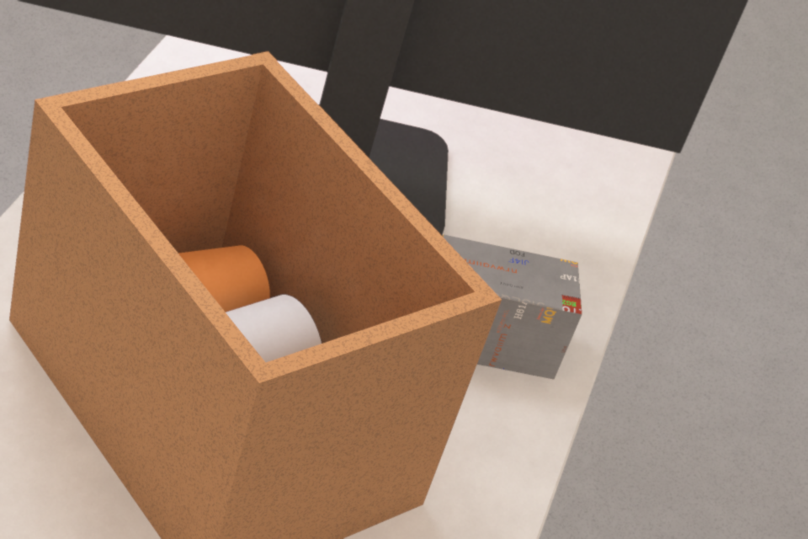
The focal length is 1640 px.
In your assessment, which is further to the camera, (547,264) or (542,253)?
(542,253)

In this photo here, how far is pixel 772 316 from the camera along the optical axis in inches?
114.62

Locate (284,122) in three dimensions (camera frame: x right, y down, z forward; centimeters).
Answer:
(-9.2, -11.3, 126.1)

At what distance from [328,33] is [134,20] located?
17.3 cm

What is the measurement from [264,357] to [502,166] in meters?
0.479

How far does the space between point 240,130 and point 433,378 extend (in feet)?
0.942

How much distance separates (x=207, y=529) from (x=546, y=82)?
56.1cm

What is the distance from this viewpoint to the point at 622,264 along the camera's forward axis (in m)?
1.550

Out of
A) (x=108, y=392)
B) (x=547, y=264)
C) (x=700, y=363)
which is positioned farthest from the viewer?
(x=700, y=363)

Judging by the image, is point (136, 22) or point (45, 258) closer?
point (45, 258)

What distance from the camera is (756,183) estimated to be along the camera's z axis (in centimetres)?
321.3

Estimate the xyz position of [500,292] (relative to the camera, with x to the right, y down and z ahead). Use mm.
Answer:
(79, 19, 1350)

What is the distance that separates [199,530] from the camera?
112.8 cm

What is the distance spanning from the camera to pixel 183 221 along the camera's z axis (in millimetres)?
1333

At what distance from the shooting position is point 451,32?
1444 mm

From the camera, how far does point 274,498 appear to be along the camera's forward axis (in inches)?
44.00

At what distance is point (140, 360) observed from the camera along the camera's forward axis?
1.134 m
